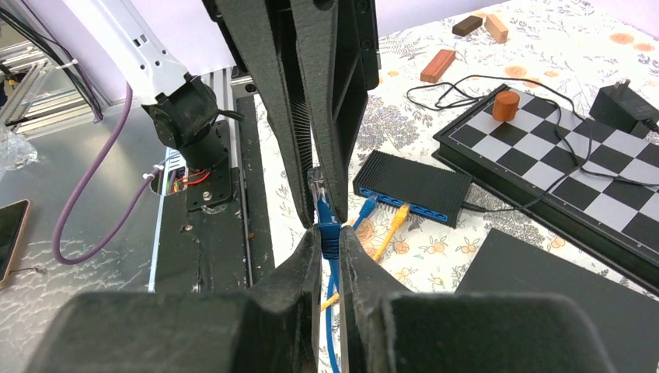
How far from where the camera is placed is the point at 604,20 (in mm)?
631

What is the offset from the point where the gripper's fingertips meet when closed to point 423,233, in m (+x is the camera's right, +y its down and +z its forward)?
(0.112, 0.035, 0.263)

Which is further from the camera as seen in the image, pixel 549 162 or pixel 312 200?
pixel 549 162

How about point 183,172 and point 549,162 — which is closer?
point 549,162

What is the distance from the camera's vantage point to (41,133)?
2.378 feet

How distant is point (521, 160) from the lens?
0.409m

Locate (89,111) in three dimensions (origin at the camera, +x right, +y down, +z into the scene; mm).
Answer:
(-546, -177, 748)

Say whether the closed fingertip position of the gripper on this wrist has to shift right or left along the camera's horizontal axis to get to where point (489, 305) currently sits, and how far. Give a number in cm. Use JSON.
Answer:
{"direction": "right", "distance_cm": 1.6}

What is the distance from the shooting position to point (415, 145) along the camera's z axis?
0.509m

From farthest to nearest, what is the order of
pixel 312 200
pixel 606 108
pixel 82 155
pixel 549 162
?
pixel 82 155 > pixel 606 108 > pixel 549 162 > pixel 312 200

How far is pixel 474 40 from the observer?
66.1 cm

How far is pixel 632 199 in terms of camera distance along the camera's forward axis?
13.83 inches

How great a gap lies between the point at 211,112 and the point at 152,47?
10.7 centimetres

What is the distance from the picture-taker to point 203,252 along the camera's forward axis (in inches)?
17.63

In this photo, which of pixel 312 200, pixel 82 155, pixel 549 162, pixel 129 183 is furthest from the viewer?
pixel 82 155

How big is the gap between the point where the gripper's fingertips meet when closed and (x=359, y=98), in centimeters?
6.9

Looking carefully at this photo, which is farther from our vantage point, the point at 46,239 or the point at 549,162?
the point at 46,239

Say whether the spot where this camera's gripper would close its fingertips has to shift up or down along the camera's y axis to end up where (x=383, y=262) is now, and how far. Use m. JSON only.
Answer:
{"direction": "down", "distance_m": 0.067}

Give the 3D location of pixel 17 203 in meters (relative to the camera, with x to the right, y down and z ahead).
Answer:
(-0.531, 0.022, 0.560)

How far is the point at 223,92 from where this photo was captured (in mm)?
697

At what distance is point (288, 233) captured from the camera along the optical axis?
1.463ft

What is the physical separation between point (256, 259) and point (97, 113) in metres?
0.552

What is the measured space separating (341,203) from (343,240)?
0.046ft

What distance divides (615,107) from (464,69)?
243 millimetres

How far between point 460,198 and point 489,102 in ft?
0.576

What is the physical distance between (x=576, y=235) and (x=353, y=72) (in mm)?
345

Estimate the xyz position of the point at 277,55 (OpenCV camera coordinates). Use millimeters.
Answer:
(-20, -48, 119)
